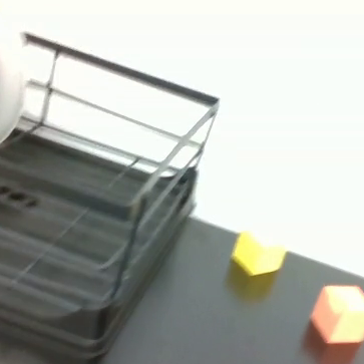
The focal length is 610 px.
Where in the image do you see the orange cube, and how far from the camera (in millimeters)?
[342, 316], 545 millimeters

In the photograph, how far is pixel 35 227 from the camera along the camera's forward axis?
58.6 centimetres

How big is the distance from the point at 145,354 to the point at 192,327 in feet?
0.191

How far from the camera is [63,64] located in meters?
0.718

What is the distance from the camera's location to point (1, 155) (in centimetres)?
68.7

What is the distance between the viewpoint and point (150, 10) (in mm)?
661

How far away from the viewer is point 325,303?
566 millimetres

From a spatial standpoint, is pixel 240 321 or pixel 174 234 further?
pixel 174 234

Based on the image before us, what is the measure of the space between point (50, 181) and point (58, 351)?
138mm

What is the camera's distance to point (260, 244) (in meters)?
0.618

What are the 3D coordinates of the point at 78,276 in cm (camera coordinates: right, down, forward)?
(-8.9, 8.1, 52.8)

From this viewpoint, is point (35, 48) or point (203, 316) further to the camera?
point (35, 48)

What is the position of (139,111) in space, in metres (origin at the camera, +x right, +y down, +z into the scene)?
(-0.049, -0.081, 0.716)

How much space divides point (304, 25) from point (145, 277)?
0.982ft

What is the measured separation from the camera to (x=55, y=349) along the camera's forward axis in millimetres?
462

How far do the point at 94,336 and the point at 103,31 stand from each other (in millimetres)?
360

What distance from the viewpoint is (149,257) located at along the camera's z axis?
56.4 cm
